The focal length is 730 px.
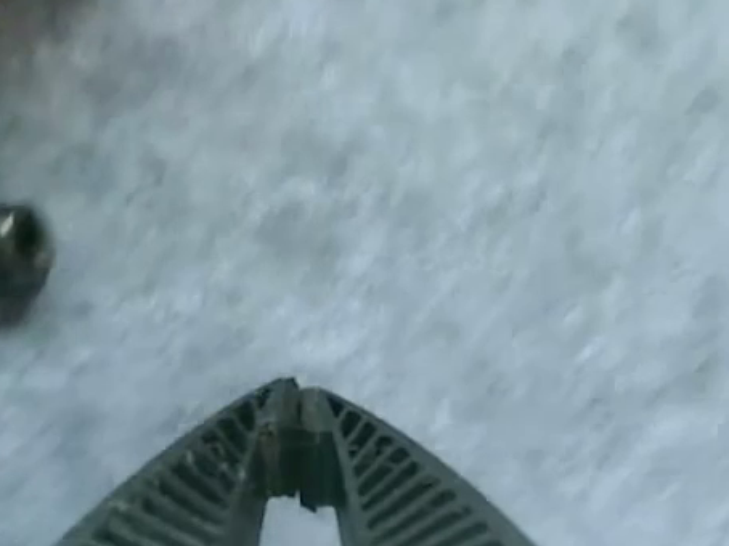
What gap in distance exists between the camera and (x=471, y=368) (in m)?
0.146

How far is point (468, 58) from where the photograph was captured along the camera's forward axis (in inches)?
6.21

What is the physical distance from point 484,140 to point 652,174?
0.116 ft

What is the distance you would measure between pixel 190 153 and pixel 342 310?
0.156 ft

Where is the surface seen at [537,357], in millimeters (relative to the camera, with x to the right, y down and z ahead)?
(34, 17, 145)

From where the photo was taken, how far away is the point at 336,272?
150mm

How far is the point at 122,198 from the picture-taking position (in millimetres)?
156

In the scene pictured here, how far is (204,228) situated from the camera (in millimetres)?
153

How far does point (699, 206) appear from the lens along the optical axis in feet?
0.489

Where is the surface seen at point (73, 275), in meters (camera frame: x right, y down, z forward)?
(-0.060, 0.000, 0.153)

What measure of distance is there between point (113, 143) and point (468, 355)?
8.8 centimetres

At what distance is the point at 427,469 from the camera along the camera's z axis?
102 millimetres

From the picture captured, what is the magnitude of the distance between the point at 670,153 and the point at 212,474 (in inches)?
4.37

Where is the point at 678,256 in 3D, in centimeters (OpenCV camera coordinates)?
(6.3, -0.3, 14.7)

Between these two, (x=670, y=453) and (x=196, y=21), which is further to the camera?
(x=196, y=21)

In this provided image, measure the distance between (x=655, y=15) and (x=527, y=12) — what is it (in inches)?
1.08

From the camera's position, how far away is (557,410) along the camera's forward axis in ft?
0.470

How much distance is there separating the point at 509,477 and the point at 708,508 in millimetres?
37

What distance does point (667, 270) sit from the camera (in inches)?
5.79

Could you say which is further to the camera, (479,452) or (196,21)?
(196,21)
